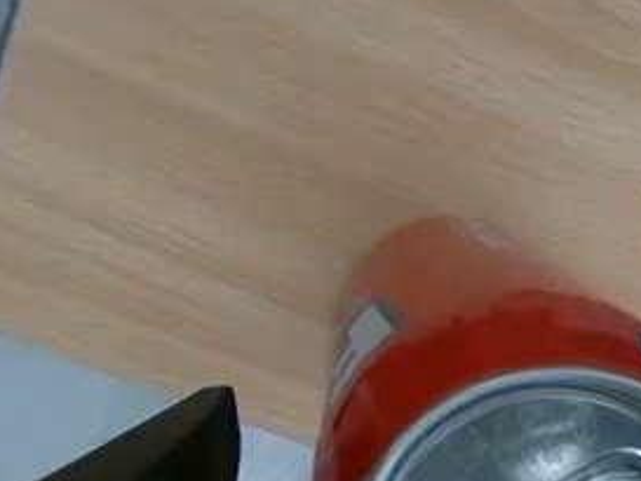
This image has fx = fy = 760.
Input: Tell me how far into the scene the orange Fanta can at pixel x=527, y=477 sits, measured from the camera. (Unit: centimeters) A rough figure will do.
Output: 10 cm
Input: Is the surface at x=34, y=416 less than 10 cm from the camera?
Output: No
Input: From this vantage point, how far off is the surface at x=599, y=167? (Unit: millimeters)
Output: 209 mm
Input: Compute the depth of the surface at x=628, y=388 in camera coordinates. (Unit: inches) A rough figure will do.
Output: 4 in
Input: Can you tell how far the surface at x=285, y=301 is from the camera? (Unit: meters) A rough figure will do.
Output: 0.22 m
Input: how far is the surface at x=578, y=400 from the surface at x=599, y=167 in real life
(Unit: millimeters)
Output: 127 mm
